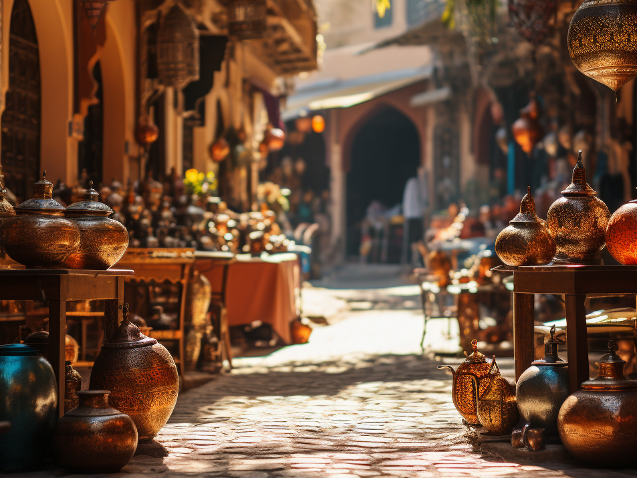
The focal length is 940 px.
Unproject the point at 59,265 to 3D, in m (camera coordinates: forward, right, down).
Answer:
(4.49, -1.24, 0.12)

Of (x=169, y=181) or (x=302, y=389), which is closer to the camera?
(x=302, y=389)

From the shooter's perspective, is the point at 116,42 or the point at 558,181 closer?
the point at 116,42

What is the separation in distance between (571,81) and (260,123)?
688 centimetres

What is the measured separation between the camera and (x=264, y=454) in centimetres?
452

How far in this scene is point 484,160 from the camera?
2375 centimetres

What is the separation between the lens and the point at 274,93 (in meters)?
18.7

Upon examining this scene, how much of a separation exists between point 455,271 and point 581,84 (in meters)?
2.97

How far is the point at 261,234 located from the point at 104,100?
2.28 metres

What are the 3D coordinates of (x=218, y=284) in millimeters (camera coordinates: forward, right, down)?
(9255, -984, 446)

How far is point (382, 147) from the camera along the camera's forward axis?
31694 mm

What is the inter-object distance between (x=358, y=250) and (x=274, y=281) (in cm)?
2054

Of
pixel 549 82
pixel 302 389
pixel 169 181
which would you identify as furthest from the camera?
pixel 549 82

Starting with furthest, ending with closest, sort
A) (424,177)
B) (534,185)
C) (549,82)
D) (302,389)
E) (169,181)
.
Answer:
(424,177)
(534,185)
(549,82)
(169,181)
(302,389)

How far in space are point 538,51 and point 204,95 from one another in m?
5.73

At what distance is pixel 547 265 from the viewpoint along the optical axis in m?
4.75

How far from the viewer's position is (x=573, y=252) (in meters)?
4.83

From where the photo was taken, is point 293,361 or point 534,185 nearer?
point 293,361

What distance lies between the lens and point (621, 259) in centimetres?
468

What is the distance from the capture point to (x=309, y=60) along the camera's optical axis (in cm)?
1759

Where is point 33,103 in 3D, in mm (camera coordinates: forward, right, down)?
(8947, -2705, -1289)

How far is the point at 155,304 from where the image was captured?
28.4 feet

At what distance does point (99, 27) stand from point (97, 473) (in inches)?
242
